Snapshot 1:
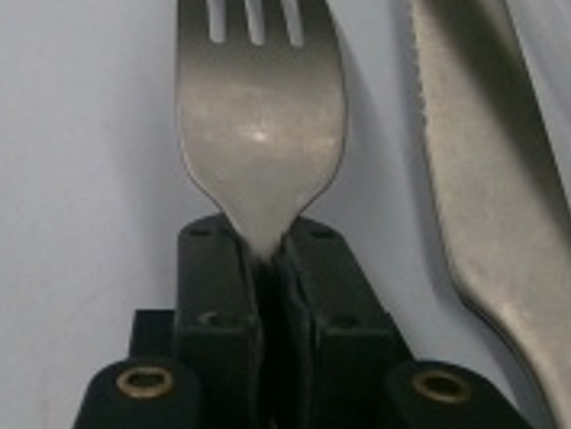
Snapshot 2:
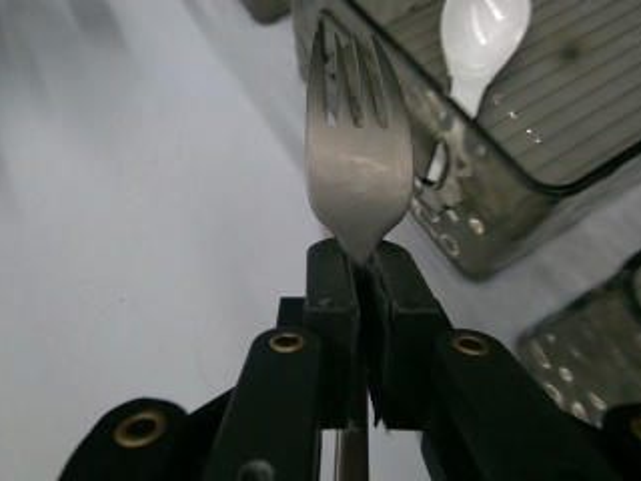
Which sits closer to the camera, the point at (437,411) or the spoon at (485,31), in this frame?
the point at (437,411)
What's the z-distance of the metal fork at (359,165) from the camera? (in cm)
roughly 10.0 centimetres
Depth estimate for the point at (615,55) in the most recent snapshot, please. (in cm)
roughly 23.3 centimetres
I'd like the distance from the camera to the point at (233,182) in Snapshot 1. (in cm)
roughly 9.4 centimetres
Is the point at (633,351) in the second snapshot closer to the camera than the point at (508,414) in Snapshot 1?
no
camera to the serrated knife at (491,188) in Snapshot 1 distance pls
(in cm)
roughly 11.9 centimetres
